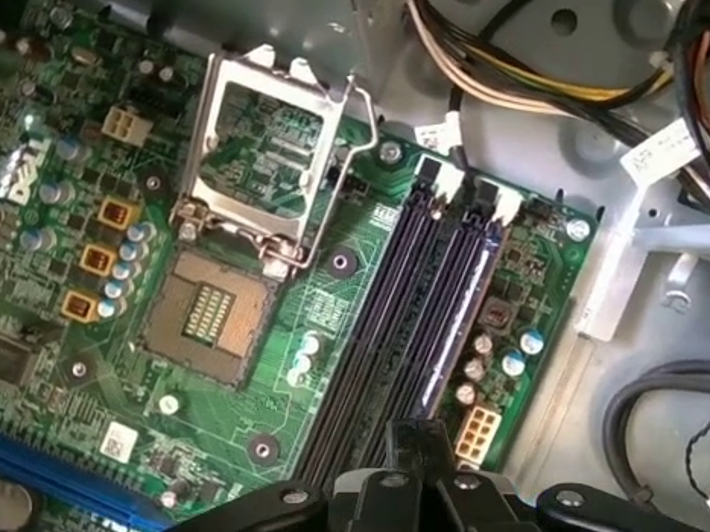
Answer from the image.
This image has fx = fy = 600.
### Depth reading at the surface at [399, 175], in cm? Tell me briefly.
Somewhere near 21.6 cm.

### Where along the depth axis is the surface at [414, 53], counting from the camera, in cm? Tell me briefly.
Depth: 22.3 cm.

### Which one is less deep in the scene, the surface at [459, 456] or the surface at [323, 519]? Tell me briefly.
The surface at [323, 519].

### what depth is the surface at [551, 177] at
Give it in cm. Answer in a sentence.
It's 22.2 cm away.

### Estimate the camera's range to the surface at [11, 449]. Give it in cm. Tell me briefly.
22.4 cm, roughly.

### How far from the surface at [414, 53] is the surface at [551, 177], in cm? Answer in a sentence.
The distance is about 6.9 cm.

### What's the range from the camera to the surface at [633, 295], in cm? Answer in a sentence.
The surface at [633, 295] sits about 22.6 cm away.

